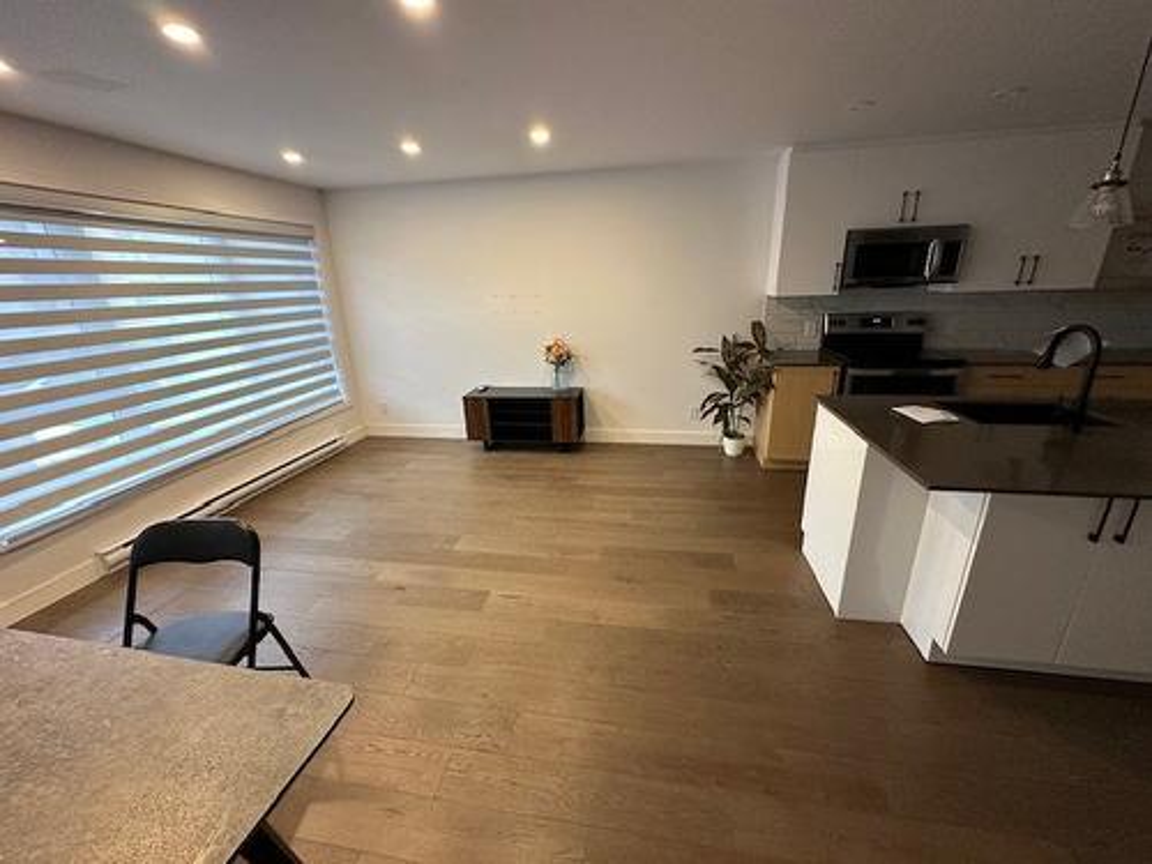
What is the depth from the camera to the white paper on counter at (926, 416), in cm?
211.9
